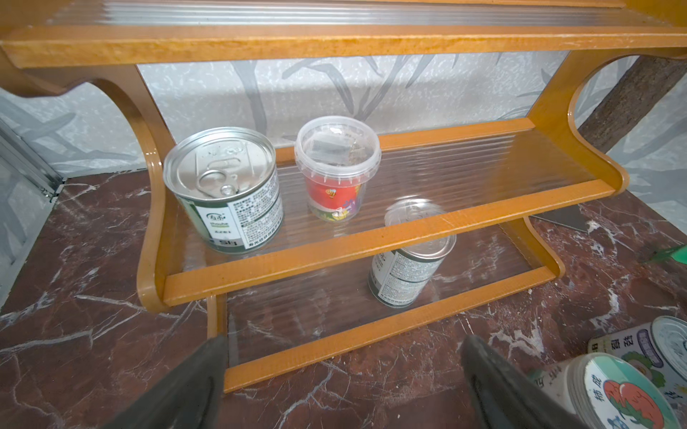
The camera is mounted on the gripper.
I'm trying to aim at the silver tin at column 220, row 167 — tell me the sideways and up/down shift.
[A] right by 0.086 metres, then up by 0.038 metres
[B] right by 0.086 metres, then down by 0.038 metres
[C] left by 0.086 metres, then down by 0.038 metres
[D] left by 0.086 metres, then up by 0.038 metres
D
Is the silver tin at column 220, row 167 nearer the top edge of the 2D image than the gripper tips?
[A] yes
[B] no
A
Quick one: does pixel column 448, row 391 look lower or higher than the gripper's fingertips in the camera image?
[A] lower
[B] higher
A
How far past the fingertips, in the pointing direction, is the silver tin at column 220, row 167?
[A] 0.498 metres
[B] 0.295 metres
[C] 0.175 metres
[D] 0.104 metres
D
